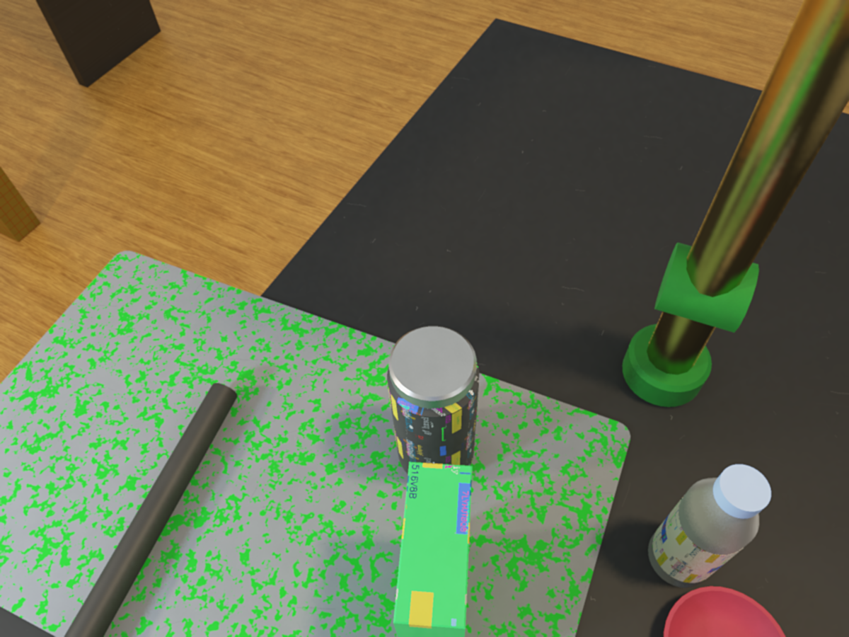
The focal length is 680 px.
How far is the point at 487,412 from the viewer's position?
60.9cm

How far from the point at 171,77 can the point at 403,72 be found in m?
0.77

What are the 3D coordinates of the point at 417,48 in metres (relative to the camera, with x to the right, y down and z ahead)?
(-0.023, -0.920, 2.308)

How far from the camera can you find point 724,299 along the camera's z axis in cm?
49.4

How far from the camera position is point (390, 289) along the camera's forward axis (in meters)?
0.70

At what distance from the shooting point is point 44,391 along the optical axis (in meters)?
0.64

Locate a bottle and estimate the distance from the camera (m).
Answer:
(709, 526), 0.436 m

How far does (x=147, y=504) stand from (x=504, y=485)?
29.1 centimetres

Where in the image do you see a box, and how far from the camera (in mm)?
[434,552], 378 mm

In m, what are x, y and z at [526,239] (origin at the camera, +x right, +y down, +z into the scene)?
(0.110, -0.085, 0.730)

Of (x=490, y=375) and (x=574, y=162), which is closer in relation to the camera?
(x=490, y=375)

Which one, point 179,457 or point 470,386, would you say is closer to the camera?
point 470,386

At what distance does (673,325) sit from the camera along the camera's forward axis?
0.54 meters

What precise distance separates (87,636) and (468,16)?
92.72 inches

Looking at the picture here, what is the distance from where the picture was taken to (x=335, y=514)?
560mm

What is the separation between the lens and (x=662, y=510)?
556 millimetres

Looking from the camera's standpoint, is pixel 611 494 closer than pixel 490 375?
Yes

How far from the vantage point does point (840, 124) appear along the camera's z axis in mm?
822

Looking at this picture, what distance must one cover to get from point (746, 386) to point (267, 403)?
43.9 centimetres
